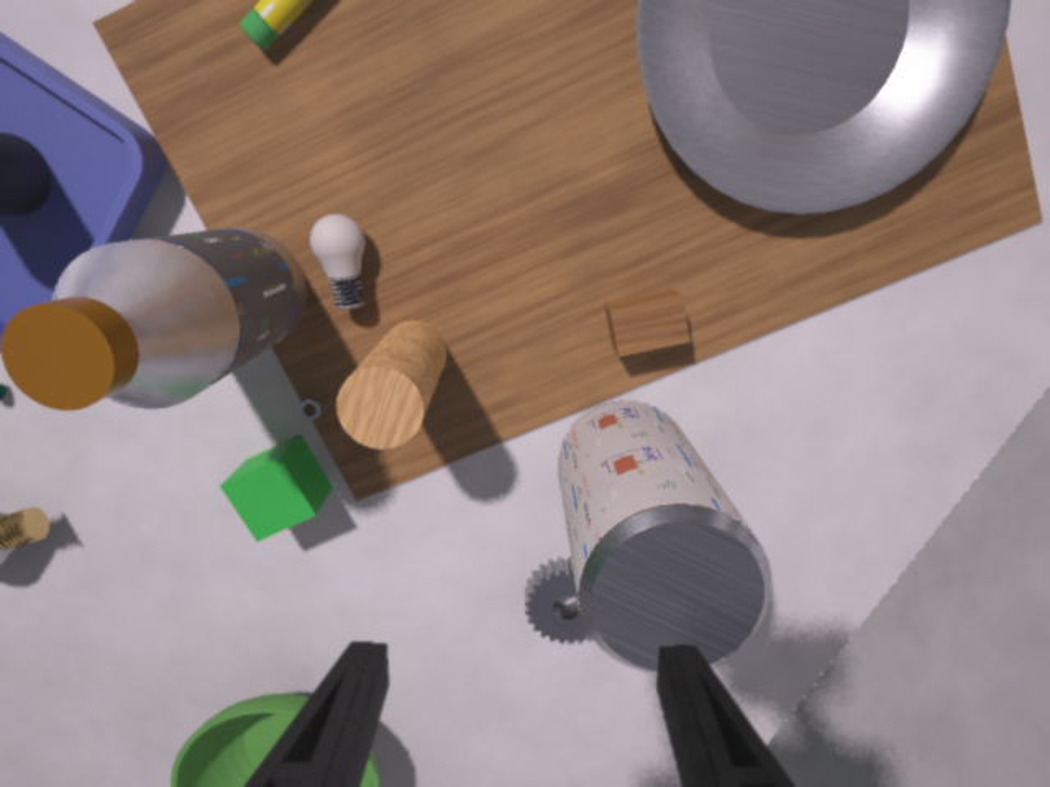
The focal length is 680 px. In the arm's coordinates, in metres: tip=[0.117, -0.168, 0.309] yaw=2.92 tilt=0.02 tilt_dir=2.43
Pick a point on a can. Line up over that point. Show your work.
Can: at (657, 540)
Where the gripper would land: (516, 337)
Gap right in the image ≈ 0.045 m
Gap up in the image ≈ -0.041 m
Image right, in the arm's axes = (cos(yaw), sin(yaw)) = (cos(2.92), sin(2.92)) = (-0.976, 0.220)
Image up, in the arm's axes = (-sin(yaw), cos(yaw)) = (-0.220, -0.976)
Move = gap right × image right + gap up × image up = 0.045 × (-0.976, 0.220) + (-0.041) × (-0.220, -0.976) = (-0.035, 0.050) m
Goal = tip + move = (0.117, -0.168) + (-0.035, 0.050) = (0.082, -0.118) m
Distance to move = √((-0.035)² + 0.050²) = 0.061 m
Lined up to begin with (within 0.02 m)? 0.061 ≥ 0.02, so no
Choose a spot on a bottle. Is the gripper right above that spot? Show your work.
Bottle: at (155, 318)
Where the gripper would land: (516, 337)
Gap right in the image ≈ -0.109 m
Gap up in the image ≈ 0.029 m
Image right, in the arm's axes = (cos(yaw), sin(yaw)) = (cos(2.92), sin(2.92)) = (-0.976, 0.220)
Image up, in the arm's axes = (-sin(yaw), cos(yaw)) = (-0.220, -0.976)
Move = gap right × image right + gap up × image up = -0.109 × (-0.976, 0.220) + 0.029 × (-0.220, -0.976) = (0.100, -0.052) m
Goal = tip + move = (0.117, -0.168) + (0.100, -0.052) = (0.217, -0.220) m
Distance to move = √(0.100² + (-0.052)²) = 0.113 m
Lined up (within 0.02 m)? 0.113 ≥ 0.02, so no
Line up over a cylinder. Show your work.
Cylinder: at (392, 386)
Where the gripper would land: (516, 337)
Gap right in the image ≈ -0.044 m
Gap up in the image ≈ 0.000 m
Image right, in the arm's axes = (cos(yaw), sin(yaw)) = (cos(2.92), sin(2.92)) = (-0.976, 0.220)
Image up, in the arm's axes = (-sin(yaw), cos(yaw)) = (-0.220, -0.976)
Move = gap right × image right + gap up × image up = -0.044 × (-0.976, 0.220) + 0.000 × (-0.220, -0.976) = (0.043, -0.010) m
Goal = tip + move = (0.117, -0.168) + (0.043, -0.010) = (0.160, -0.178) m
Distance to move = √(0.043² + (-0.010)²) = 0.044 m
Lined up to begin with (within 0.02 m)? 0.044 ≥ 0.02, so no
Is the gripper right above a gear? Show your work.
Gear: at (547, 605)
Where the gripper would land: (516, 337)
Gap right in the image ≈ 0.017 m
Gap up in the image ≈ -0.139 m
Image right, in the arm's axes = (cos(yaw), sin(yaw)) = (cos(2.92), sin(2.92)) = (-0.976, 0.220)
Image up, in the arm's axes = (-sin(yaw), cos(yaw)) = (-0.220, -0.976)
Move = gap right × image right + gap up × image up = 0.017 × (-0.976, 0.220) + (-0.139) × (-0.220, -0.976) = (0.014, 0.139) m
Goal = tip + move = (0.117, -0.168) + (0.014, 0.139) = (0.131, -0.029) m
Distance to move = √(0.014² + 0.139²) = 0.140 m
Lined up (within 0.02 m)? 0.140 ≥ 0.02, so no
